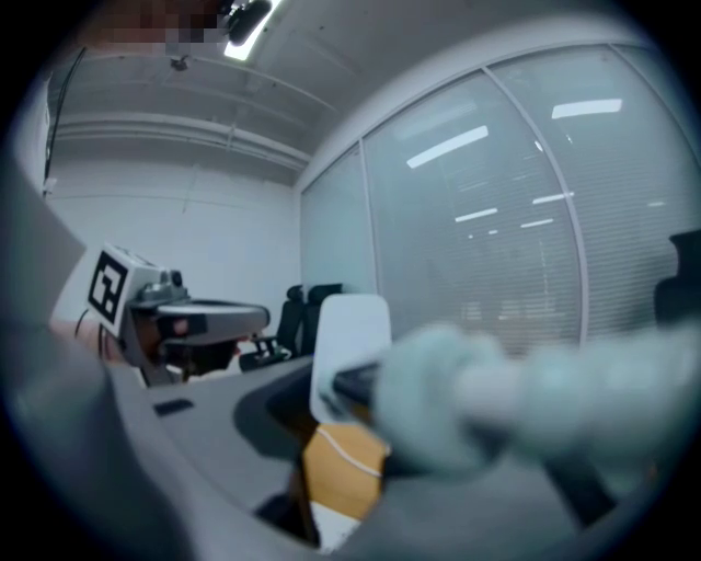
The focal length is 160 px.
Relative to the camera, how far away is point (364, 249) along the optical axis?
118.2 cm

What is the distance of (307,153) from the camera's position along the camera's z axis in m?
1.891

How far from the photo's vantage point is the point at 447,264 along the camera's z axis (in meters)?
0.759

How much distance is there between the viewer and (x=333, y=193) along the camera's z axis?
1452 millimetres

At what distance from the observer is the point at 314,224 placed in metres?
1.674

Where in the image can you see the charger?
[348,348]

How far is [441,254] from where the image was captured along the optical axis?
778 millimetres

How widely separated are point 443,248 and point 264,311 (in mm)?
846

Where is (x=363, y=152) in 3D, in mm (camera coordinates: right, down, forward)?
(74, -1006, 1164)

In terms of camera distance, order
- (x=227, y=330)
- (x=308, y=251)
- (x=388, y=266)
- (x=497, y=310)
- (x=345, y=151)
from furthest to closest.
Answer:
1. (x=308, y=251)
2. (x=345, y=151)
3. (x=388, y=266)
4. (x=497, y=310)
5. (x=227, y=330)

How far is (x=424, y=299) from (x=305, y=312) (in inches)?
38.47

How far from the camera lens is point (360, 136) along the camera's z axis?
1.161 metres

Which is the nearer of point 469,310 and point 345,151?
point 469,310

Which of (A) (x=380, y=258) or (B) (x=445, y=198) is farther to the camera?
(A) (x=380, y=258)

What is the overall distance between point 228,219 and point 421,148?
196.1cm

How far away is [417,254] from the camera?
0.877 metres

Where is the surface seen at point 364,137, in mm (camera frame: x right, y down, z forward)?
(86, -1171, 1153)

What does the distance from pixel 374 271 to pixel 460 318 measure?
1.956ft
